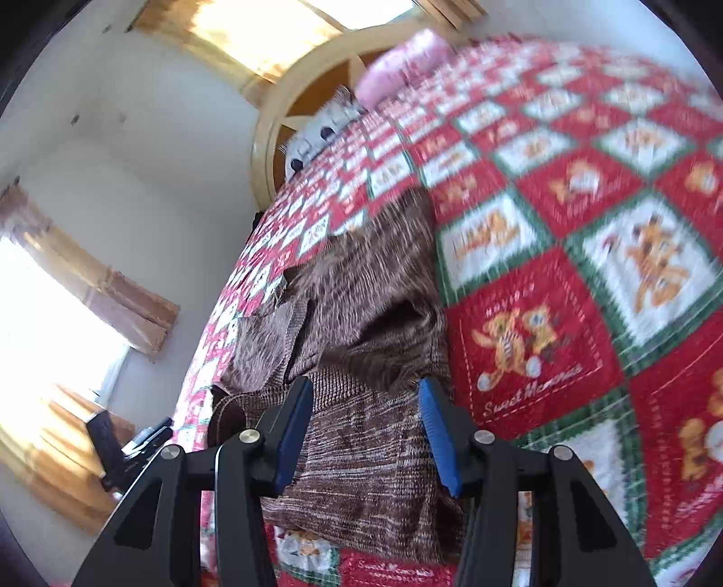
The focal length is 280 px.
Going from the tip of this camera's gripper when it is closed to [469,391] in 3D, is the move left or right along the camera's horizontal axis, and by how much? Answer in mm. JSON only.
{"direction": "right", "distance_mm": 53}

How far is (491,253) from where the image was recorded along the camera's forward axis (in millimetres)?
168

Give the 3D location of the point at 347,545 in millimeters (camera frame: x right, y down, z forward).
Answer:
(-9, 130, 115)

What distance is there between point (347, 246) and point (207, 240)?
6.717 feet

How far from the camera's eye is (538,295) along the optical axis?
12.6 centimetres

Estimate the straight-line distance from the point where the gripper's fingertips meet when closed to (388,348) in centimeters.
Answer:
5.2

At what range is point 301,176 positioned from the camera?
1.166 metres

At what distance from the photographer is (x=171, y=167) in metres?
1.603

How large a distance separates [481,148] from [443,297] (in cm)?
21.4

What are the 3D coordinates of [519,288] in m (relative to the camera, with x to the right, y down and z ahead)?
(0.087, -0.013, 0.138)

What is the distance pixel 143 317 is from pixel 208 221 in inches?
41.74

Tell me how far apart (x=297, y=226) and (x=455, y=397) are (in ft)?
1.863

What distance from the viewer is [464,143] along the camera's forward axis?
0.296 meters

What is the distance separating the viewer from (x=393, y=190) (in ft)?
1.165

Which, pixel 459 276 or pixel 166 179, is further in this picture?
pixel 166 179

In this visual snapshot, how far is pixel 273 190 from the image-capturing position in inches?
69.01

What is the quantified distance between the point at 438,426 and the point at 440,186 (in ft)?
0.856

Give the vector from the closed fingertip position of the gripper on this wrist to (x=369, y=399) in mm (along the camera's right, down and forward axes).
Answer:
(3, 17, 34)

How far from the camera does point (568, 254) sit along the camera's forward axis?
12.2cm

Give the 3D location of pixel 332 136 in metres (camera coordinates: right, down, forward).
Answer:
(-0.157, -0.885, 1.201)

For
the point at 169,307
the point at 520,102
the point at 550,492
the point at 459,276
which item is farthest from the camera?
the point at 169,307

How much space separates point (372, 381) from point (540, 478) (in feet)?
0.388

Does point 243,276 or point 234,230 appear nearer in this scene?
point 243,276

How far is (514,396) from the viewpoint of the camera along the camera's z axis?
0.113 metres

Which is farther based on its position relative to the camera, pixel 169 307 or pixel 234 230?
pixel 234 230

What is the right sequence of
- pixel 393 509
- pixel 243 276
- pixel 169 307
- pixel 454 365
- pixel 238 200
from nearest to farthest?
pixel 393 509
pixel 454 365
pixel 243 276
pixel 169 307
pixel 238 200

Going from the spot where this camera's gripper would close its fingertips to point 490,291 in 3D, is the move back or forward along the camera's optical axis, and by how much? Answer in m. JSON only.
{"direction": "forward", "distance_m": 0.023}
